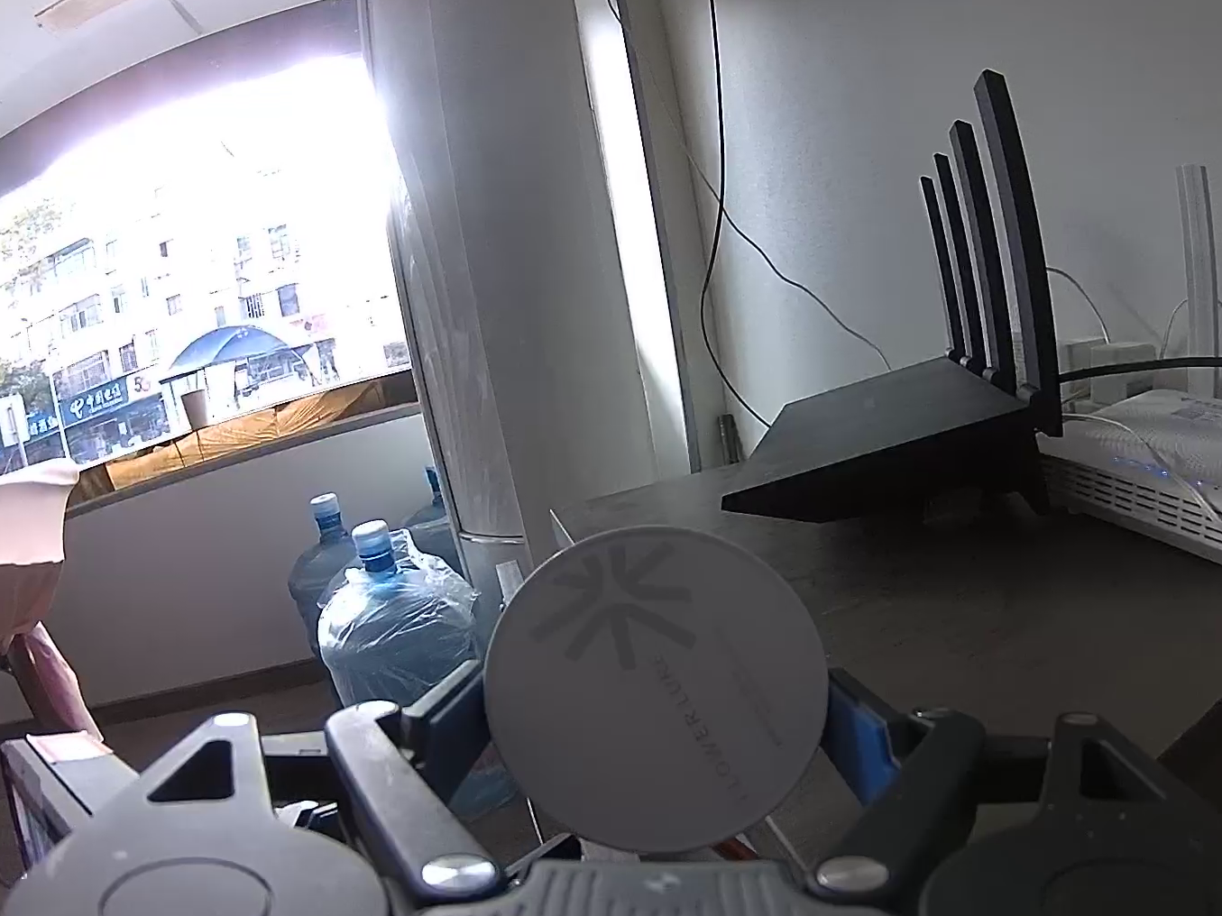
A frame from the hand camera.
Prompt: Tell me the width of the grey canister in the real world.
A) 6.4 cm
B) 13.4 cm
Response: A

